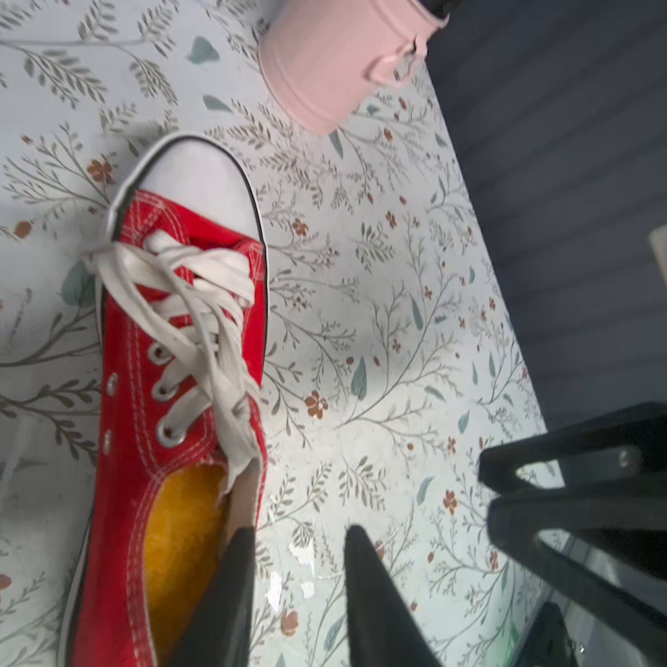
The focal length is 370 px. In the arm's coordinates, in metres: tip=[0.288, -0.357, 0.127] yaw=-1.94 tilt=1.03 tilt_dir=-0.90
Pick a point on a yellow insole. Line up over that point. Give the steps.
Yellow insole: pixel (169, 557)
Spot straight below the gripper: (194, 528)
Gap right in the image ≈ -0.008 m
Gap up in the image ≈ -0.009 m
Image right, in the arm's axes = (cos(yaw), sin(yaw)) = (cos(-1.94), sin(-1.94)) = (-0.361, -0.933)
Image up, in the arm's axes = (-sin(yaw), cos(yaw)) = (0.933, -0.361)
Move = gap right × image right + gap up × image up = -0.008 × (-0.361, -0.933) + (-0.009) × (0.933, -0.361) = (-0.006, 0.011) m
New position = tip + move = (0.288, -0.357) + (-0.006, 0.011) = (0.282, -0.346) m
Distance to move = √((-0.006)² + 0.011²) = 0.013 m
Lined up already (within 0.02 m)? 0.013 < 0.02, so yes
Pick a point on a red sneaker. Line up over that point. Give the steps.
Red sneaker: pixel (177, 262)
Spot straight below the gripper: (194, 528)
Gap right in the image ≈ -0.021 m
Gap up in the image ≈ 0.091 m
Image right, in the arm's axes = (cos(yaw), sin(yaw)) = (cos(-1.94), sin(-1.94)) = (-0.361, -0.933)
Image up, in the arm's axes = (-sin(yaw), cos(yaw)) = (0.933, -0.361)
Move = gap right × image right + gap up × image up = -0.021 × (-0.361, -0.933) + 0.091 × (0.933, -0.361) = (0.092, -0.013) m
New position = tip + move = (0.288, -0.357) + (0.092, -0.013) = (0.380, -0.370) m
Distance to move = √(0.092² + (-0.013)²) = 0.093 m
Lined up already (within 0.02 m)? 0.093 ≥ 0.02, so no
